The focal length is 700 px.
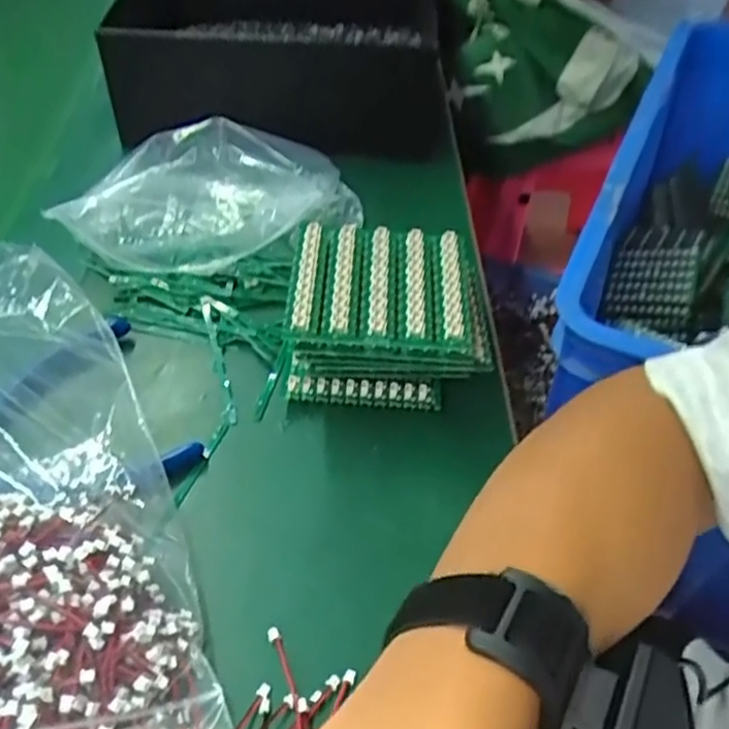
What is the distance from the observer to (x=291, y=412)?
36.5cm

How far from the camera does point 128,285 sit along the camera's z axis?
425mm

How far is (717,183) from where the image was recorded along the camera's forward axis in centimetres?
88.3

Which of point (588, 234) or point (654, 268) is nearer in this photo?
point (588, 234)

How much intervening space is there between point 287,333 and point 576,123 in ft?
3.425

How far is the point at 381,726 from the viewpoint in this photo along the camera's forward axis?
19.4 centimetres

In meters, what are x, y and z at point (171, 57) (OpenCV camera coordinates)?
(-0.164, -0.261, 0.598)

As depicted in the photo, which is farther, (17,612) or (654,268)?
(654,268)

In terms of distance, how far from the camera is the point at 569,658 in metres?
0.214

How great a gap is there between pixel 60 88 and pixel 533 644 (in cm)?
50.5

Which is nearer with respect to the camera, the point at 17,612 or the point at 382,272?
the point at 17,612

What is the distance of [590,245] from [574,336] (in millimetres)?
97

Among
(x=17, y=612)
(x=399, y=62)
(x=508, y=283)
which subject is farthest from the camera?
(x=508, y=283)

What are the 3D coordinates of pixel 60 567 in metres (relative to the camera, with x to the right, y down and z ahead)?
(-0.114, 0.076, 0.263)

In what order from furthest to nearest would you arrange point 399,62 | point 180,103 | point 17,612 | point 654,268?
1. point 654,268
2. point 180,103
3. point 399,62
4. point 17,612

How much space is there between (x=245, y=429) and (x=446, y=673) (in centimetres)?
18.8

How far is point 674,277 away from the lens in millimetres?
696

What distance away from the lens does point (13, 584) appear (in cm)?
25.0

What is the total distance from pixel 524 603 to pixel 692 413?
0.117m

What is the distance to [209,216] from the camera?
0.445 meters

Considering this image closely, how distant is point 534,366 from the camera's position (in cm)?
83.7

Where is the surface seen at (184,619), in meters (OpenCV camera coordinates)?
(-0.072, 0.101, 0.280)

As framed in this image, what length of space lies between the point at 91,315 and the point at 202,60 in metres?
0.337
